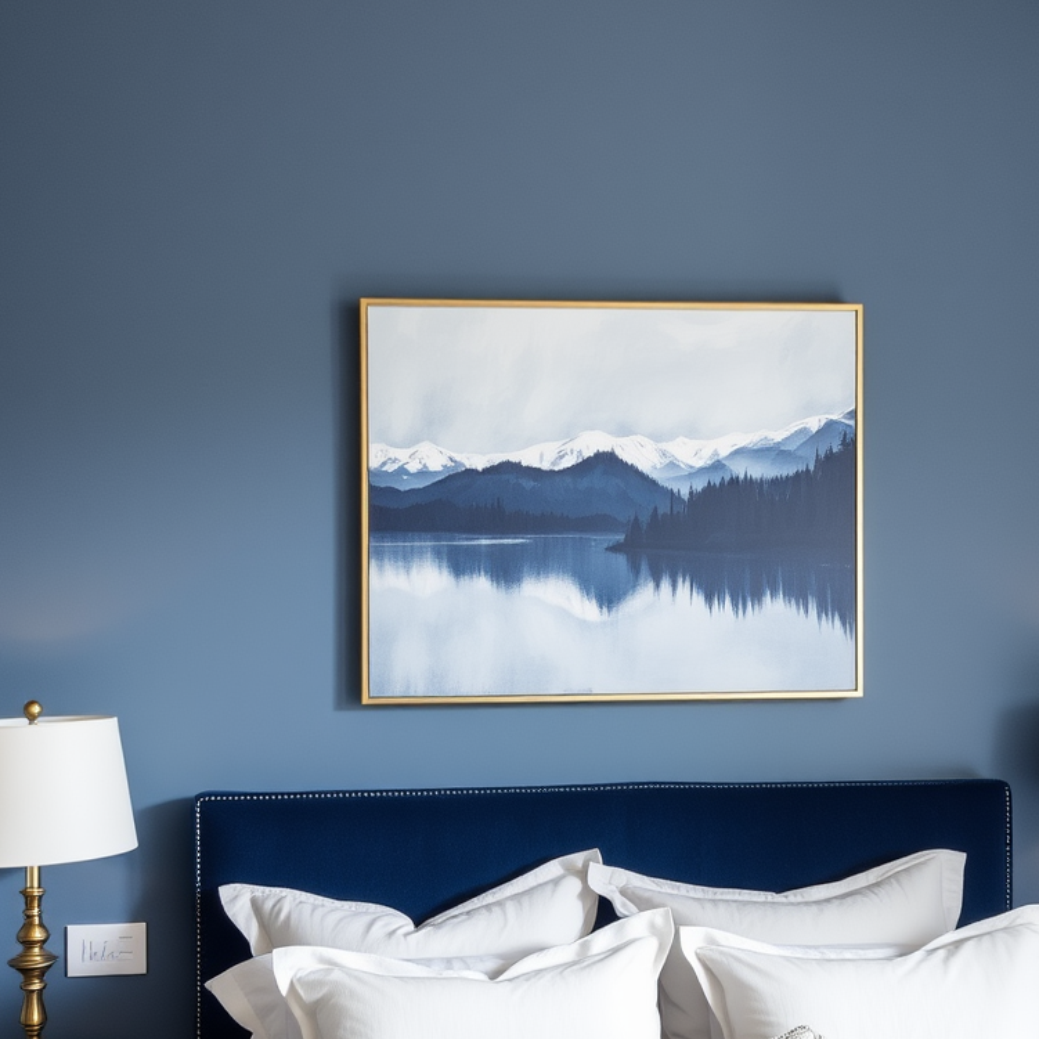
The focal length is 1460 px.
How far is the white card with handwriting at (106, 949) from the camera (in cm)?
303.9
